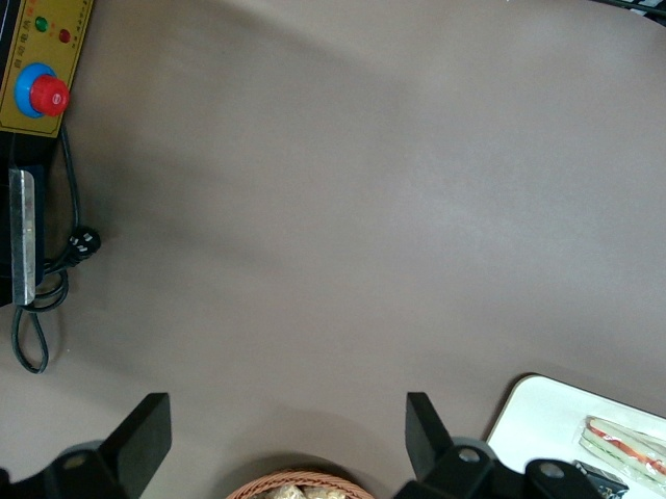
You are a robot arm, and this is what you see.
<question>Along the viewing direction, how far away is the spot at column 148, row 231?</question>
<answer>52.2 centimeters</answer>
<question>Along the viewing direction, how far away is the spot at column 361, row 181?</question>
<answer>50.3 centimeters</answer>
<question>Along the viewing direction, how far away is the spot at column 201, row 331?</question>
<answer>54.4 centimeters</answer>
<question>Along the viewing direction, how far away is the spot at column 449, row 311?</question>
<answer>52.6 centimeters</answer>
<question>Along the viewing direction, how far away is the spot at column 435, row 231?</question>
<answer>51.0 centimeters</answer>
<question>Along the viewing direction, how far away is the spot at column 447, row 351?</question>
<answer>53.5 centimeters</answer>
